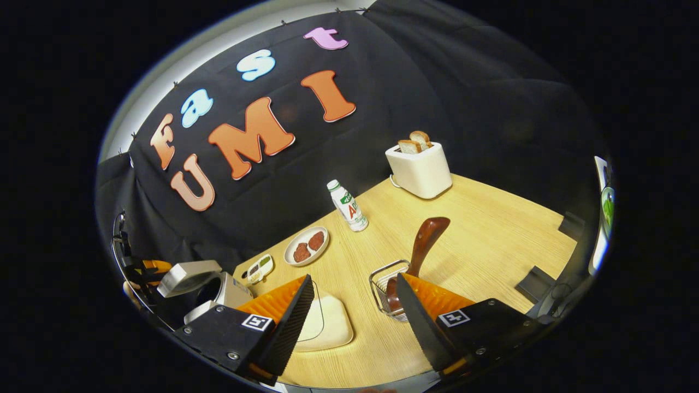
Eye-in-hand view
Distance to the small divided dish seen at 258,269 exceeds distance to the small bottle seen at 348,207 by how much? 8.7 centimeters.
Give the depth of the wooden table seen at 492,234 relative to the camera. 27.7 centimeters.
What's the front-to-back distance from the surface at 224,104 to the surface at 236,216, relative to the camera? 23.0 centimeters.
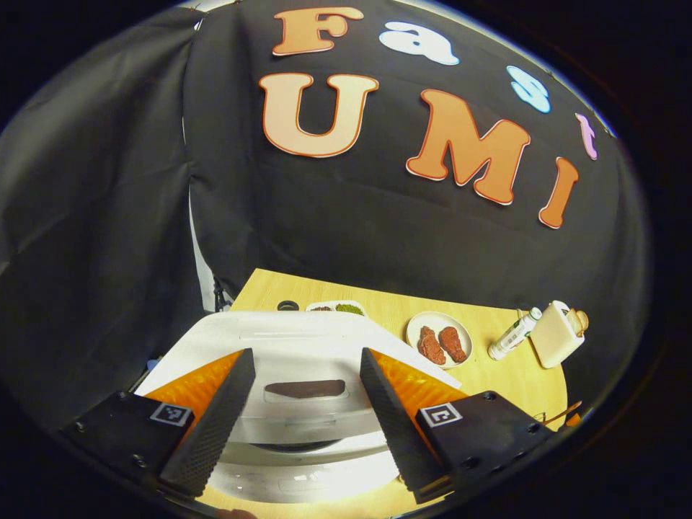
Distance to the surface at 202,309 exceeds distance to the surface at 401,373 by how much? 87.3 centimeters.
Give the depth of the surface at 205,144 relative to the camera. 53.6 centimeters.
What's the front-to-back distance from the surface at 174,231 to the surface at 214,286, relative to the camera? 35.0 centimeters.
